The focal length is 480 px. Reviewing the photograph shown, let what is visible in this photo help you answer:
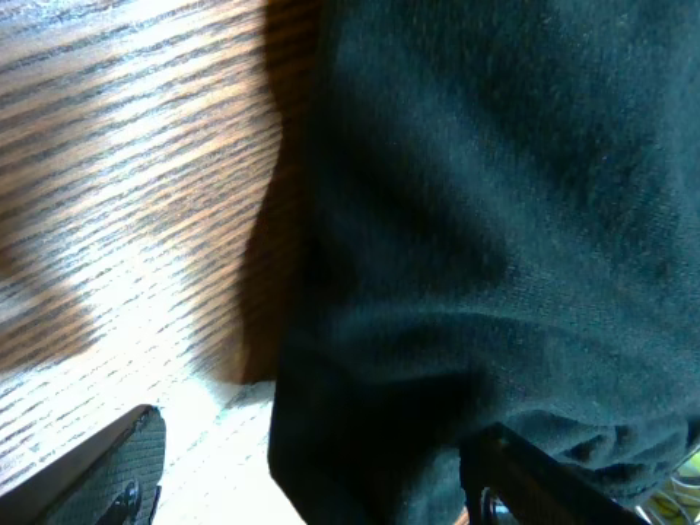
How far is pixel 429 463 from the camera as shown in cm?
10.5

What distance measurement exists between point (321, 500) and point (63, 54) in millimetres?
114

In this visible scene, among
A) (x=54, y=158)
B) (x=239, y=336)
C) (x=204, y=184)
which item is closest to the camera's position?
(x=54, y=158)

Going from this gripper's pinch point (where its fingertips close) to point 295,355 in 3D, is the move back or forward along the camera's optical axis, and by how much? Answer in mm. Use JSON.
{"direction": "forward", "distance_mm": 27}

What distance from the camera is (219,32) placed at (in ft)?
0.317

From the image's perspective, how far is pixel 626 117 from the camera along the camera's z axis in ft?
0.357

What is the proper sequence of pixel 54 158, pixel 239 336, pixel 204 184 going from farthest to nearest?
pixel 239 336
pixel 204 184
pixel 54 158

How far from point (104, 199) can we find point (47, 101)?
20 mm

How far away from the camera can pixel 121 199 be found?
9.5cm

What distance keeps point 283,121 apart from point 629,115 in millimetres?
78

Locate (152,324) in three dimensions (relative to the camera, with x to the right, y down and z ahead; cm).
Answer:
(-4.7, 1.5, 10.9)

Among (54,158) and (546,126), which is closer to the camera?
(54,158)

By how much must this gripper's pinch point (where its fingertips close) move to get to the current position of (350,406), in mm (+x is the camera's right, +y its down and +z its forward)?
(8, 2, 24)

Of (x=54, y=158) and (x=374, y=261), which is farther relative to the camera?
(x=374, y=261)

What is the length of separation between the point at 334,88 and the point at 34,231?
67mm

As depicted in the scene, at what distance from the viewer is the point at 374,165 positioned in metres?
0.105

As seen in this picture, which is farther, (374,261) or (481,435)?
(374,261)

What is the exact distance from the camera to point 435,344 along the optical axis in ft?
0.363

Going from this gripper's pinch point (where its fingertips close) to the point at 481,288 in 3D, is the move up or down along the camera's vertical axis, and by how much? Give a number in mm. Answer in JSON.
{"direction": "up", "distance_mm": 28}

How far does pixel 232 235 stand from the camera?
0.115 meters

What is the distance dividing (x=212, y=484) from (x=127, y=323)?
6.3 centimetres

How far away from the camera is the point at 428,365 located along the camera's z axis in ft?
0.362

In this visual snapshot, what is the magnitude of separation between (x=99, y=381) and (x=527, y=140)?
0.112 metres

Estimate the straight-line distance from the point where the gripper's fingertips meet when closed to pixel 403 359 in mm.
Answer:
29

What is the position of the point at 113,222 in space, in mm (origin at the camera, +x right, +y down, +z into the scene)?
(-50, -8, 96)

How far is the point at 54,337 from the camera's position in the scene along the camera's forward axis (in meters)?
0.096

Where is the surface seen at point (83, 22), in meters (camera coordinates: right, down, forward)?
(-0.048, -0.043, 0.081)
